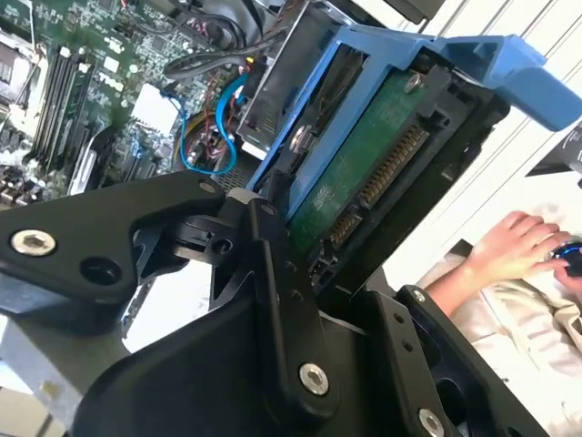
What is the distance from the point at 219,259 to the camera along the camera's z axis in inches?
4.37

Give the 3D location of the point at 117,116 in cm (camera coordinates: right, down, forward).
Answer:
(-19.9, -11.6, 41.5)

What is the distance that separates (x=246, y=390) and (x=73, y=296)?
3.4 cm

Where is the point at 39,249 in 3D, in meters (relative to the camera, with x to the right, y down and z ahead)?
(-0.045, 0.006, 0.064)

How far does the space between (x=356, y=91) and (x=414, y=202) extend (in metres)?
0.049

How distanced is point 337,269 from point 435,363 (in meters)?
0.039

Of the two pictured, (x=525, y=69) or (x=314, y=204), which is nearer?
(x=525, y=69)

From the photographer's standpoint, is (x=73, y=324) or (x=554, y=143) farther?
(x=554, y=143)

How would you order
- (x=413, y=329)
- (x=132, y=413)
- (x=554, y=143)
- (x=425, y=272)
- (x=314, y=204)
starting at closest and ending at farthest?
1. (x=132, y=413)
2. (x=413, y=329)
3. (x=314, y=204)
4. (x=554, y=143)
5. (x=425, y=272)

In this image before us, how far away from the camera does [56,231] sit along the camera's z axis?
6.9 centimetres

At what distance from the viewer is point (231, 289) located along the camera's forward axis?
101 millimetres

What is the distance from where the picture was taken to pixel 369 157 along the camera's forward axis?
10.2cm

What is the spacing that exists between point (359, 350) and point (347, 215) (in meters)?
0.037

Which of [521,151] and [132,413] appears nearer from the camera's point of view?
[132,413]

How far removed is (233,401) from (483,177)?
499mm

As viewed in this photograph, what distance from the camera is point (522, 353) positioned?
64.4cm

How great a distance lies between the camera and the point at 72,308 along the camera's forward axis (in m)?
0.061

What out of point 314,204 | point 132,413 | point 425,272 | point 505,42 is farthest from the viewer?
point 425,272

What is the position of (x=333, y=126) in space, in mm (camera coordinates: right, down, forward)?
(16, -33, 130)

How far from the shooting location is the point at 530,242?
0.562 meters

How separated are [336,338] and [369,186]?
1.64 inches

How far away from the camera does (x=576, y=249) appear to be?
2.053 feet

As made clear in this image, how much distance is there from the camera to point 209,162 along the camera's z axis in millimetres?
411
